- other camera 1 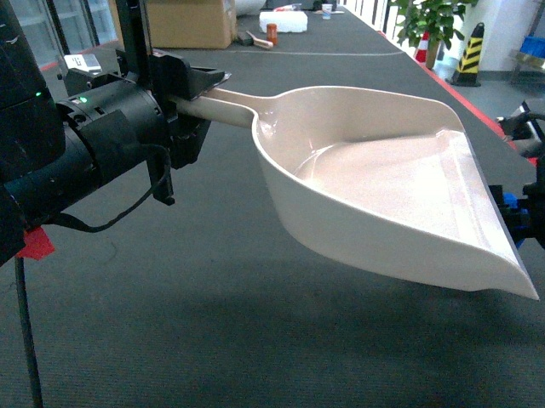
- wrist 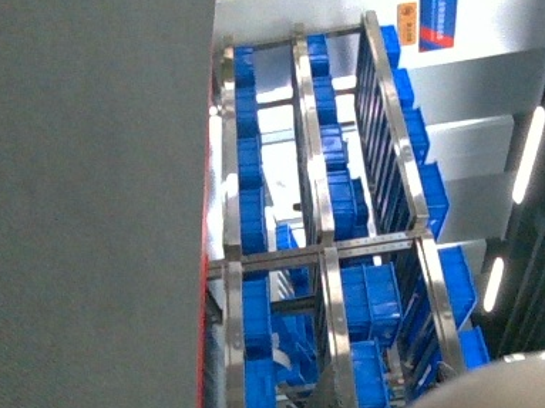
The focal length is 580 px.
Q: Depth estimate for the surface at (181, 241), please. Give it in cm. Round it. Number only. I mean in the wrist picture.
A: 69
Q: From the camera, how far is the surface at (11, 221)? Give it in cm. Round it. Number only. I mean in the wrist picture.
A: 34
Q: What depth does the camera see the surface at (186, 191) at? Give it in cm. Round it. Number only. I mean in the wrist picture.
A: 76
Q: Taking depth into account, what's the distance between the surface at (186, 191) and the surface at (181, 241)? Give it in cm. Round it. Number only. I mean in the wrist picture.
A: 9
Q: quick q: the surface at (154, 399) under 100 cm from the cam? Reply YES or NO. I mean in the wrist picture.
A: YES.
